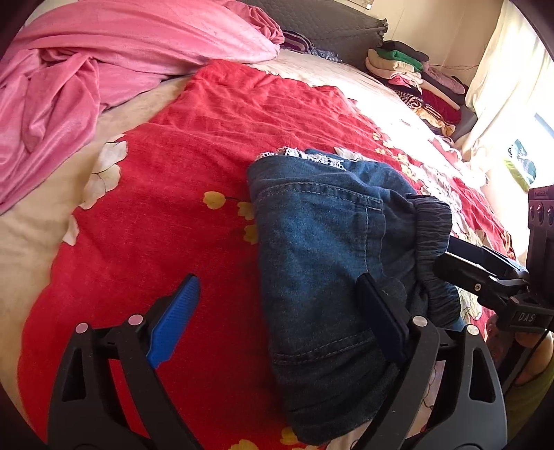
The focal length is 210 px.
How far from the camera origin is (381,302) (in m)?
0.081

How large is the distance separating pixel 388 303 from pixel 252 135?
0.205 metres

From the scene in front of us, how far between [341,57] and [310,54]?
43.3 cm

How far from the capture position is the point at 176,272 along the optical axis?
0.418ft

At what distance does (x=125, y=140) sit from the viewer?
0.497 ft

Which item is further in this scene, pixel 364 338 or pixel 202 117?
pixel 202 117

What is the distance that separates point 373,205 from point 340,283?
0.196 ft

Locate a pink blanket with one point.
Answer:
(103, 69)

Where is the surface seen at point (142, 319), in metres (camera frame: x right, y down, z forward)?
(-0.054, 0.040, 0.067)

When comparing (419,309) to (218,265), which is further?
(218,265)

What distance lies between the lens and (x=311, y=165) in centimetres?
14.5

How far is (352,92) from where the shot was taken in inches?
22.69

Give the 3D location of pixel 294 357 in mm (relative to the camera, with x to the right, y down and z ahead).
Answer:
(8, 62, 83)

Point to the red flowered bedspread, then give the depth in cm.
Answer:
(155,242), 13.3 cm

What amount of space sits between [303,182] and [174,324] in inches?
4.09

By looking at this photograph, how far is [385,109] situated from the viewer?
0.542m

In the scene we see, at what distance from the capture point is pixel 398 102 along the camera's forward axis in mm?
851

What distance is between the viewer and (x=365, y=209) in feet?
0.425

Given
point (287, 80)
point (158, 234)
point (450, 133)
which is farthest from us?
point (450, 133)
